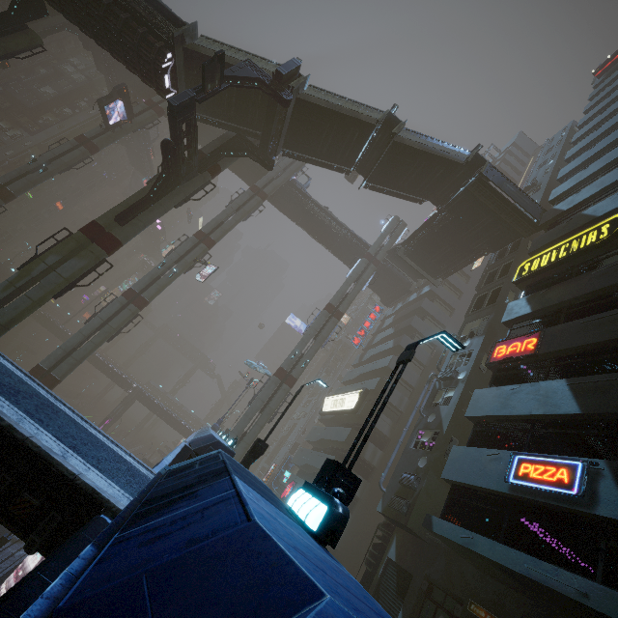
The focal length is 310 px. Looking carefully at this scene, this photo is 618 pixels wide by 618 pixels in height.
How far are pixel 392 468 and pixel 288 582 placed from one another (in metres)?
32.2

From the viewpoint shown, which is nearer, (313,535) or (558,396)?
(313,535)

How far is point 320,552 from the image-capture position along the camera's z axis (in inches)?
95.4

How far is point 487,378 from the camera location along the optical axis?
19188 millimetres

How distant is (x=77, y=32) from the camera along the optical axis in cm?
3828

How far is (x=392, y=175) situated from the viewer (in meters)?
24.4

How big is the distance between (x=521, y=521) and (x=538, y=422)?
3515mm

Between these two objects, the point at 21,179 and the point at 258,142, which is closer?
the point at 258,142

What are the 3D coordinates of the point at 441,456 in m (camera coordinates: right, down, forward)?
(7.12, 7.89, 16.56)

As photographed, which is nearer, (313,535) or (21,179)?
(313,535)

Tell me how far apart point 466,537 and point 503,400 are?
5.49 metres

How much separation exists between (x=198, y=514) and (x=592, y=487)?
10.9 m

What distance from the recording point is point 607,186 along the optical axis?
1736cm

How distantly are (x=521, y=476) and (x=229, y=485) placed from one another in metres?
11.1

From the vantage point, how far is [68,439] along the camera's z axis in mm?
7715

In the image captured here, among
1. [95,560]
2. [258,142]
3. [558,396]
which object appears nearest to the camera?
[95,560]

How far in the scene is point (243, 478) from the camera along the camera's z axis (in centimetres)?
370

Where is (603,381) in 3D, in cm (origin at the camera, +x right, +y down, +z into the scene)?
(948, 234, 993)

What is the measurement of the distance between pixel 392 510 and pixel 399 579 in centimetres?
290

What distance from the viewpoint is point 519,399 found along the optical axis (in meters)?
12.3

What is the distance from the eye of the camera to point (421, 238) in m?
29.7

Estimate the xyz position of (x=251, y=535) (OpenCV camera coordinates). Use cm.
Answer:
(-30, 119, 162)

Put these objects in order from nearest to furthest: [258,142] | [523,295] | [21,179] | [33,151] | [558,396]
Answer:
[558,396] → [523,295] → [258,142] → [21,179] → [33,151]
